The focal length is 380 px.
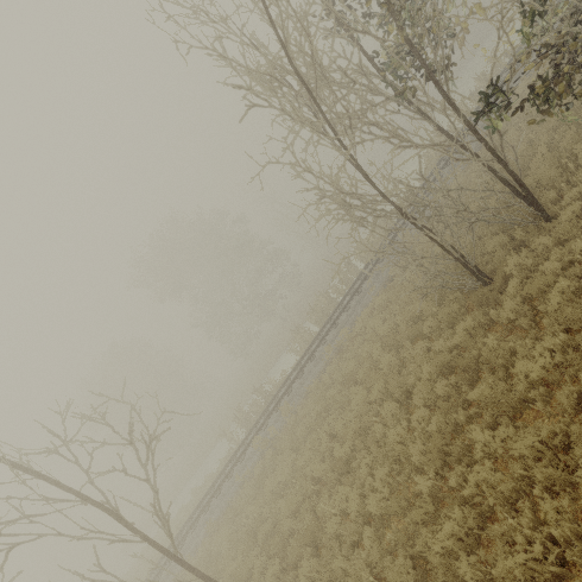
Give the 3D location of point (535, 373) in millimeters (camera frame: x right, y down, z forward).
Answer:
(3798, 1290, 5674)

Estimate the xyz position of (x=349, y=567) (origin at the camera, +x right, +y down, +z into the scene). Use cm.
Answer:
(113, 528, 711)

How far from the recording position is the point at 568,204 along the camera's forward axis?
27.3 feet

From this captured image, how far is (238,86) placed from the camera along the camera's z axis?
6397mm

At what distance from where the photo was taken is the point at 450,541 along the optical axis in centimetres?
512

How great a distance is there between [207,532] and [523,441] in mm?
15759

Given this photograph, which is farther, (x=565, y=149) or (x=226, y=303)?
(x=226, y=303)

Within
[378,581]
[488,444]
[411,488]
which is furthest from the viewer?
[411,488]

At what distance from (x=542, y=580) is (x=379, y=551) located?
3.21 meters

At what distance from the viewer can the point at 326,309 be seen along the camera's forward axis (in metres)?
24.5

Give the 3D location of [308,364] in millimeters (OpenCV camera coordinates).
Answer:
(892, 3670, 18857)

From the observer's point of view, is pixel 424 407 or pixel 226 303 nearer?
pixel 424 407

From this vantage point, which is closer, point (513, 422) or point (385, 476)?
point (513, 422)

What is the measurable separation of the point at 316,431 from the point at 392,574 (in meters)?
7.28

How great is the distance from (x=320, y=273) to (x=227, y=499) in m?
27.7

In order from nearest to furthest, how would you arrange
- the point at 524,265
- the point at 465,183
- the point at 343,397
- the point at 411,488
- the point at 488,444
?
the point at 488,444 → the point at 411,488 → the point at 524,265 → the point at 343,397 → the point at 465,183

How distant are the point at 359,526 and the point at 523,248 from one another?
22.8ft

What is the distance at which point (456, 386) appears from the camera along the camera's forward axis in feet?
26.2
